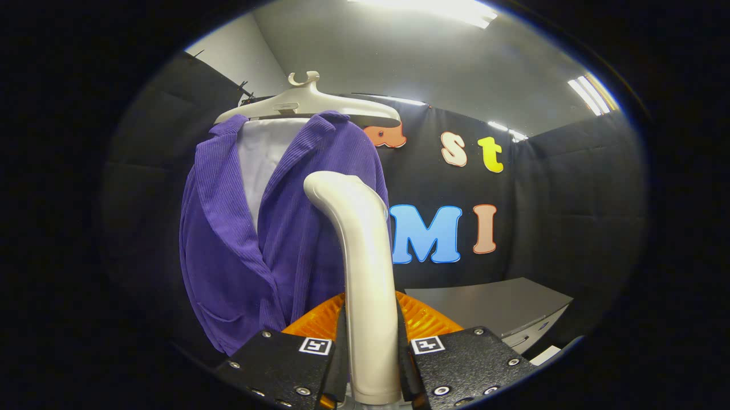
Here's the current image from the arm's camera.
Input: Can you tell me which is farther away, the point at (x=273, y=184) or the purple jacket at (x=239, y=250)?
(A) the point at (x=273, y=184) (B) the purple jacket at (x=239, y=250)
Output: A
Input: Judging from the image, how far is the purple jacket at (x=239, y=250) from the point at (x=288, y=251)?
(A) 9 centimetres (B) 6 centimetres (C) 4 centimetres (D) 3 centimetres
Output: B
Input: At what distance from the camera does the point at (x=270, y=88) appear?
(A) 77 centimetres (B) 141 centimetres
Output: B
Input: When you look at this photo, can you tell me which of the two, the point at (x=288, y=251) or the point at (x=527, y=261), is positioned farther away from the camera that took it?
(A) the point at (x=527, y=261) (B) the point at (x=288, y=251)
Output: A
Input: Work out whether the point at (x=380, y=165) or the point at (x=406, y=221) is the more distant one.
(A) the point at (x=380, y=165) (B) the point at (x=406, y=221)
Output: B
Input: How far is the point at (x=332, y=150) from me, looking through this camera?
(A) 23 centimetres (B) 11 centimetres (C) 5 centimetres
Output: A
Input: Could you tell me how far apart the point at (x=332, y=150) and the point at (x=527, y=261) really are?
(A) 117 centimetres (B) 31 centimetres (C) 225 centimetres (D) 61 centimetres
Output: A
